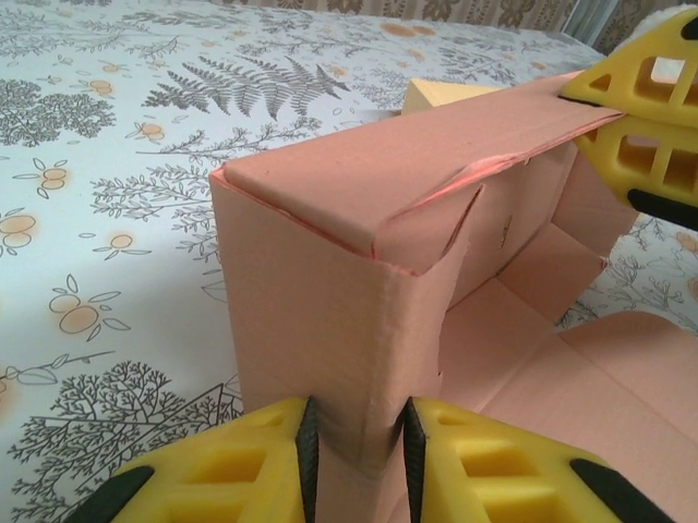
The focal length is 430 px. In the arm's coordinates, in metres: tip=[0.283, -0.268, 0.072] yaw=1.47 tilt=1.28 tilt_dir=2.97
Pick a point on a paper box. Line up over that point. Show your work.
Paper box: at (406, 255)
Going straight down, the gripper lands at: (360, 417)
Error right in the image ~ -0.003 m
Error up in the image ~ 0.003 m
Image right, in the arm's axes = (cos(yaw), sin(yaw)) = (cos(1.47), sin(1.47)) = (0.101, 0.995)
Image up, in the arm's axes = (-sin(yaw), cos(yaw)) = (-0.995, 0.101)
Move = error right * image right + error up * image up = -0.003 * (0.101, 0.995) + 0.003 * (-0.995, 0.101) = (-0.003, -0.003) m
Target = tip + move = (0.283, -0.268) + (-0.003, -0.003) = (0.280, -0.271) m
Length of the move = sqrt((-0.003)**2 + (-0.003)**2) = 0.004 m
Lined up to begin with (within 0.02 m)? 0.004 < 0.02, so yes
